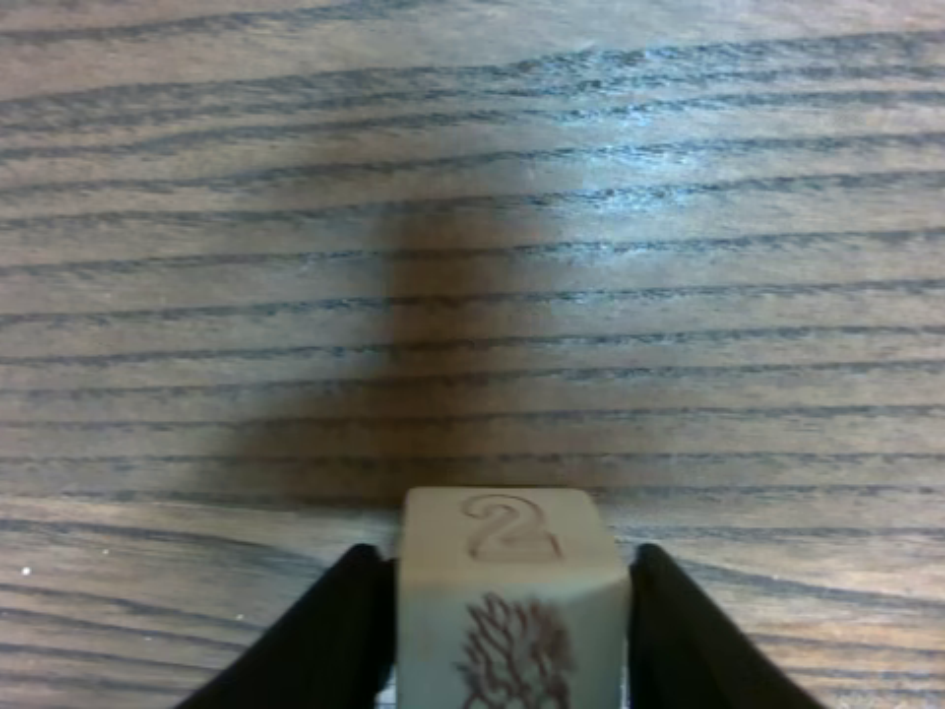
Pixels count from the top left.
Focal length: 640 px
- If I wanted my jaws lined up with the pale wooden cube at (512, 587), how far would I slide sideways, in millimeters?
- right: 4 millimetres
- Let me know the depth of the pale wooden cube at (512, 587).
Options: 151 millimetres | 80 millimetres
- 80 millimetres
